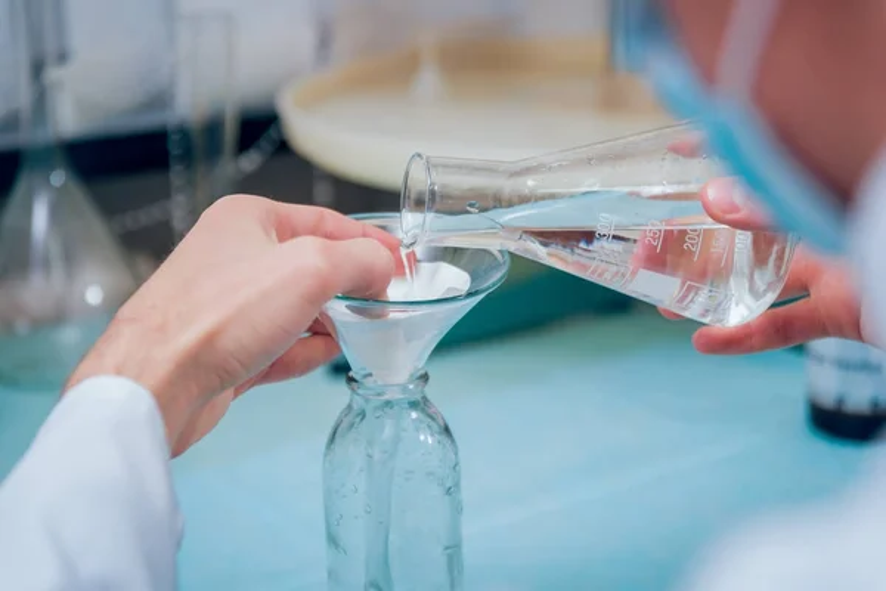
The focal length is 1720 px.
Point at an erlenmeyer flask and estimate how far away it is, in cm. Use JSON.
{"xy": [606, 222], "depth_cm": 69.6}
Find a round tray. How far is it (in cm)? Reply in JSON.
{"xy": [468, 110], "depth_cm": 113.9}
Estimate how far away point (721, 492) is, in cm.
83.5
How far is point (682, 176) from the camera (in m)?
0.716
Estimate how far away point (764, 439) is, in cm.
89.5
